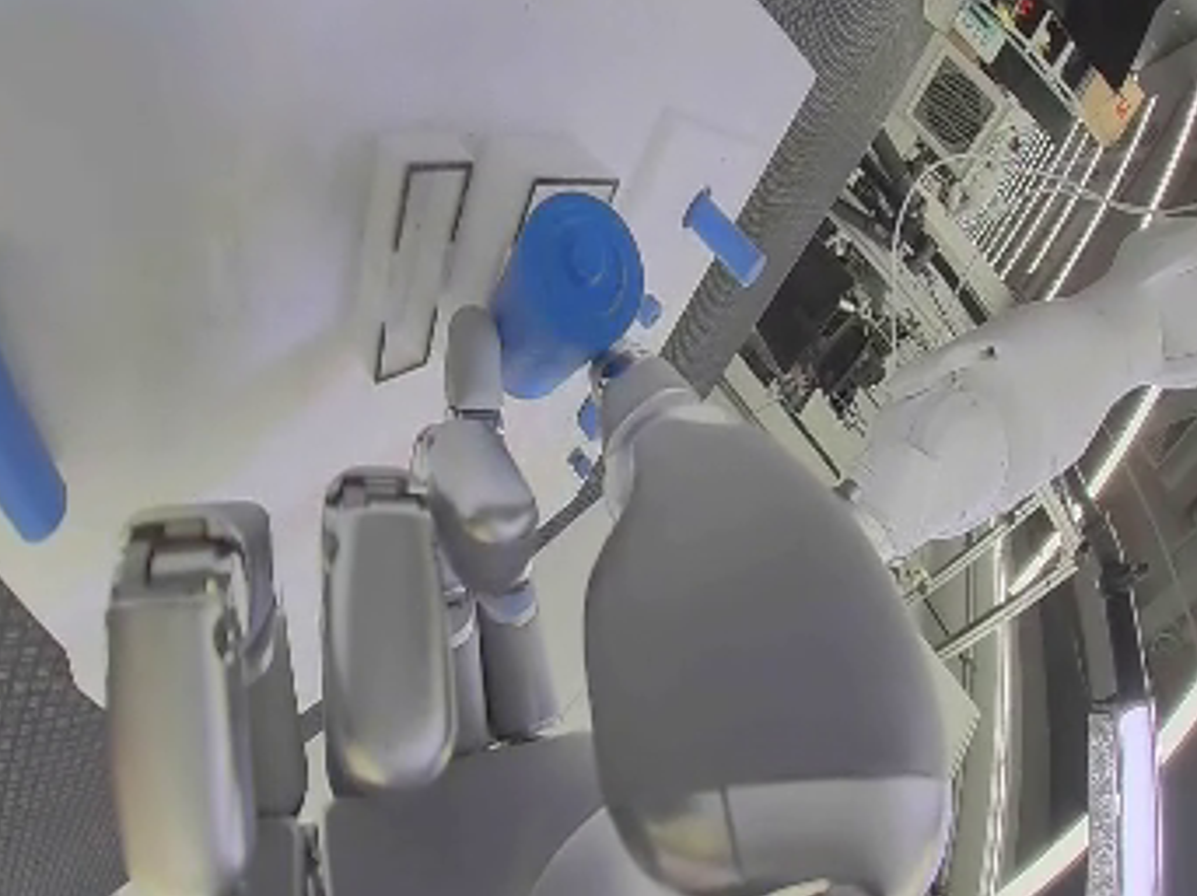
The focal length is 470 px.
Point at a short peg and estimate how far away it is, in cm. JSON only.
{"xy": [722, 243], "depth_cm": 21.4}
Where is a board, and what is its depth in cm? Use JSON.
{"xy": [428, 267], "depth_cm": 11.6}
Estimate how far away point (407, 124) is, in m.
0.095
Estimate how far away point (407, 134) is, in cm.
9.7
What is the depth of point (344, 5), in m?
0.067
